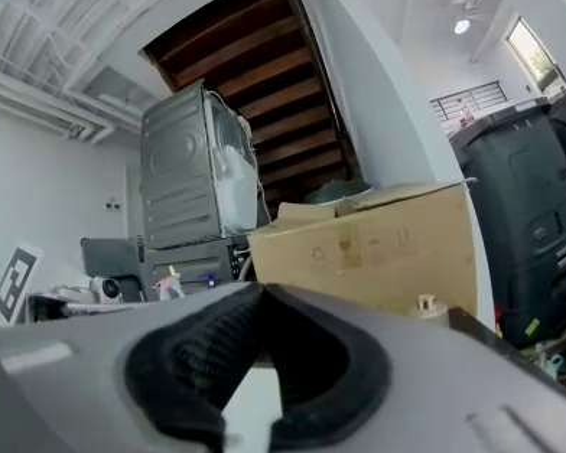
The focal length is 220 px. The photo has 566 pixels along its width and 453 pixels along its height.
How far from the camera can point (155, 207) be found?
39.76 inches

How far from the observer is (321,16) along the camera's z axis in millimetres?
1116

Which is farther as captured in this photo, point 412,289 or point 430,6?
point 430,6

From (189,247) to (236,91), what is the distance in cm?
142.1

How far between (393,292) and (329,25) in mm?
1558

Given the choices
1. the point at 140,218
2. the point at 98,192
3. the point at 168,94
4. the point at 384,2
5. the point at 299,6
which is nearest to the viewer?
the point at 299,6

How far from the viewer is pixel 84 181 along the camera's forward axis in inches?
71.38

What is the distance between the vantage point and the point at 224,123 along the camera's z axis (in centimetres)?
108.9

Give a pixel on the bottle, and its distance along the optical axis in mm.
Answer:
(426,305), 336 mm

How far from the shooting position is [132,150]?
8.030 ft

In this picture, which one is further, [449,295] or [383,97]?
[383,97]

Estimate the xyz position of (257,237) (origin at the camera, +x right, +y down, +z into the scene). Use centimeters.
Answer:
(-6.2, 2.8, 54.5)

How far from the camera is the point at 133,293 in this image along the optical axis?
6.620ft

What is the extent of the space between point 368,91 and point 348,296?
1010 millimetres

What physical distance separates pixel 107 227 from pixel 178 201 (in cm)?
182.8

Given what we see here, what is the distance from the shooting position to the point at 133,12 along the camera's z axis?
31.02 inches

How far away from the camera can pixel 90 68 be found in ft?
3.370

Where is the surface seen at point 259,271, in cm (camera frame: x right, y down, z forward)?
(-5.9, 11.6, 55.6)
